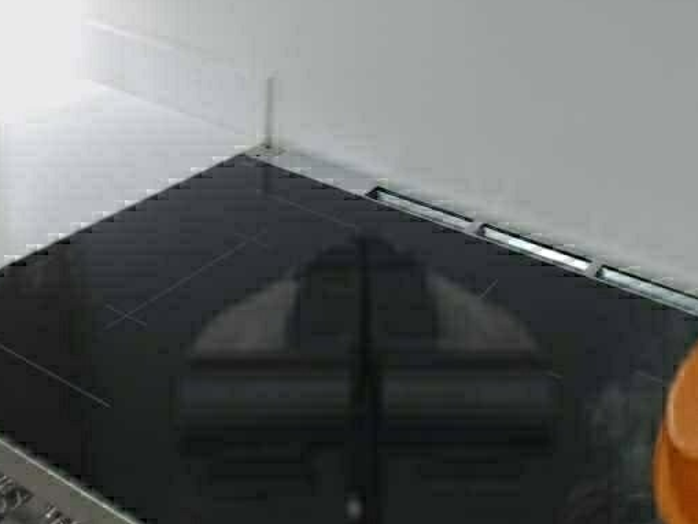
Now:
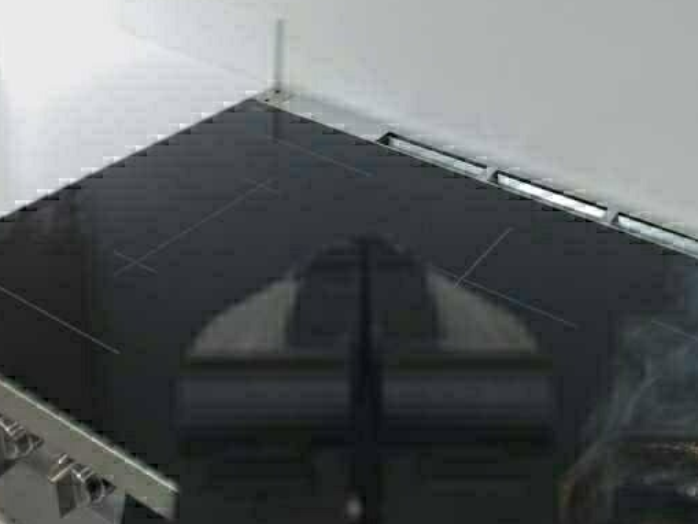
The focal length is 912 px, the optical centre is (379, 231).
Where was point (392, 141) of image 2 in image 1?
[381, 196]
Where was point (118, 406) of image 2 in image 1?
[107, 463]
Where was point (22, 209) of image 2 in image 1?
[12, 264]
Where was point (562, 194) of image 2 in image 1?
[552, 248]
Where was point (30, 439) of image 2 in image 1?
[19, 493]
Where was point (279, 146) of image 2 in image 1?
[268, 200]
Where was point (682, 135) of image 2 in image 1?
[667, 189]
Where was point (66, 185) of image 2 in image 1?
[56, 240]
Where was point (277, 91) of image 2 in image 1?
[267, 146]
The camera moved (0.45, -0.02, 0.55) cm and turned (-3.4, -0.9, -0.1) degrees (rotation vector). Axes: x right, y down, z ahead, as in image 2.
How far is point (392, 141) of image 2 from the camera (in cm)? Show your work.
In image 1: (381, 196)
Lens distortion: small
Without the rotation = (381, 196) rotated by (3.4, 0.9, 0.1) degrees = (395, 142)
Parallax in x = 395 - 392 = 3 px, too small to triangulate
Estimated depth ≈ 108.6 cm
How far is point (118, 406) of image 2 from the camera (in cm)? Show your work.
In image 1: (107, 463)
Lens distortion: small
Without the rotation = (107, 463) rotated by (3.4, 0.9, 0.1) degrees = (126, 405)
Parallax in x = 126 - 118 = 8 px, too small to triangulate
Estimated depth ≈ 66.9 cm
